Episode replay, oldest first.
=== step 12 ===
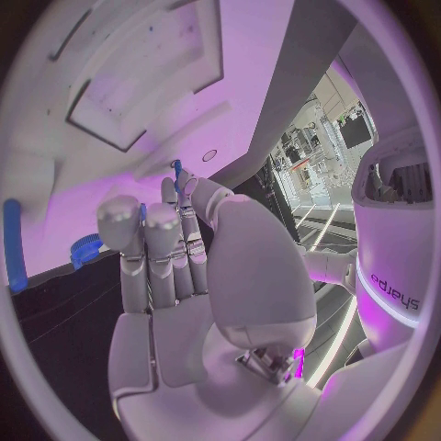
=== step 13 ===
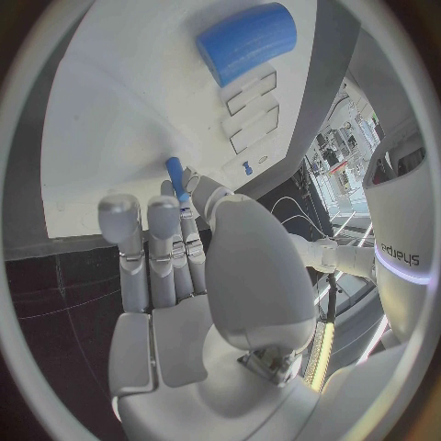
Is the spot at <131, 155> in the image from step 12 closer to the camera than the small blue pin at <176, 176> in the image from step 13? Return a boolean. True
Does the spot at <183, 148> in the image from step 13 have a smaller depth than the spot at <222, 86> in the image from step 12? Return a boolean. False
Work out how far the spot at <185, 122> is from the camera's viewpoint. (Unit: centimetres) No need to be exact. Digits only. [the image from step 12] 9
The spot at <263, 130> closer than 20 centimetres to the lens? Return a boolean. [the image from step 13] True
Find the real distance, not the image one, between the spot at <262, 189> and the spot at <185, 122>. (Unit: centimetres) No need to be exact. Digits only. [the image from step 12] 66
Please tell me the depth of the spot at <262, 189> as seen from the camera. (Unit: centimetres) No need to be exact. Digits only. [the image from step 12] 68
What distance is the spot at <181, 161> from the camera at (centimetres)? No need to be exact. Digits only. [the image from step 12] 13
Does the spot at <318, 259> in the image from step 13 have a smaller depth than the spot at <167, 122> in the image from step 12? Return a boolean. False
